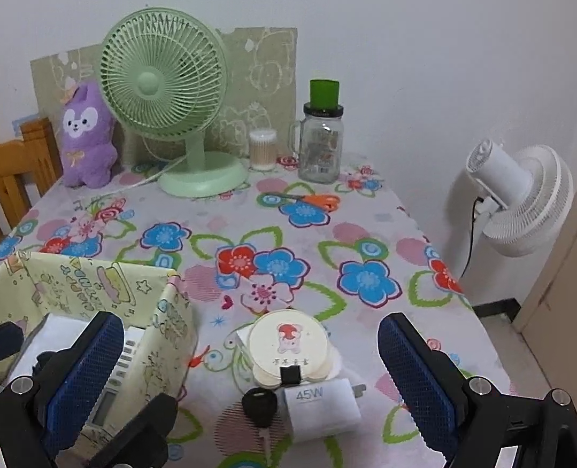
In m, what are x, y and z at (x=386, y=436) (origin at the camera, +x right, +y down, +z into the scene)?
(0.088, 0.170, 0.233)

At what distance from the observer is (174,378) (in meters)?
0.24

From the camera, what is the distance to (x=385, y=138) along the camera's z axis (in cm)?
71.9

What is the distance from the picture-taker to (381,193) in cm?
58.4

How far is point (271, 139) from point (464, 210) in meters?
0.61

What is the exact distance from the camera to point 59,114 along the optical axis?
1.882 feet

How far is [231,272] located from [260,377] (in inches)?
6.52

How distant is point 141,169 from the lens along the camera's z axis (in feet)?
2.12

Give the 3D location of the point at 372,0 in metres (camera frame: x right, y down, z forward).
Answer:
(0.189, -0.472, 0.534)

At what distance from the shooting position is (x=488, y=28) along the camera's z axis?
56.8 cm

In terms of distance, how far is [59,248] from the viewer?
414mm

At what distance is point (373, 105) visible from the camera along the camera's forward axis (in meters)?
0.67

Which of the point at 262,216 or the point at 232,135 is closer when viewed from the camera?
the point at 262,216

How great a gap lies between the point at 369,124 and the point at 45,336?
0.71 meters

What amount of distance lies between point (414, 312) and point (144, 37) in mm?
494

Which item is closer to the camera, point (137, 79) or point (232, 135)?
point (137, 79)

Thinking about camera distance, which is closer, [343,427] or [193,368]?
[343,427]
